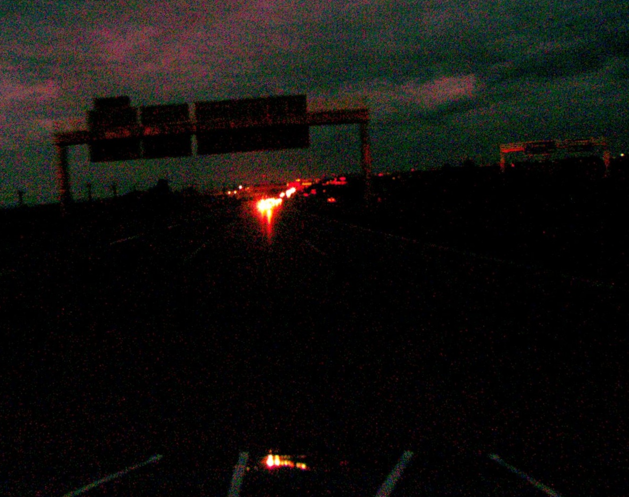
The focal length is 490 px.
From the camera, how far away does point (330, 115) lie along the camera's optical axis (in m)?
37.2

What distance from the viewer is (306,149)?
38626 mm

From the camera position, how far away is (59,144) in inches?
1413

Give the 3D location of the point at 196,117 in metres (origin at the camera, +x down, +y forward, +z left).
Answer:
(-10.46, 37.43, 9.30)

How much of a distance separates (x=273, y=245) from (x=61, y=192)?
26293 millimetres

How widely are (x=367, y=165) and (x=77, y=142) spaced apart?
2289 centimetres

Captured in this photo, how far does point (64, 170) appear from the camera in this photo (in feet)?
119

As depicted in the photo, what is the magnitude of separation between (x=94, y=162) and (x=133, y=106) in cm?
561

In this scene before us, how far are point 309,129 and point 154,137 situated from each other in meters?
12.5

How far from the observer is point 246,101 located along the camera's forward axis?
3465cm

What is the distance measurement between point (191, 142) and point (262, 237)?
62.6 feet

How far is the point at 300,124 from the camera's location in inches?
1460

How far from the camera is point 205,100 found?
3755cm

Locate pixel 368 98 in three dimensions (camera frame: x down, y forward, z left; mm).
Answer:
(-11398, 37168, -4109)

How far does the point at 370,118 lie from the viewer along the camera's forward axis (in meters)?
37.6

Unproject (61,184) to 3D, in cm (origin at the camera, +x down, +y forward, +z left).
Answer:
(-500, 3626, 2005)

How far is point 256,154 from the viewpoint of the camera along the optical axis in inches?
1636

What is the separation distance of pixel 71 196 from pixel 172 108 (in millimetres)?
10926
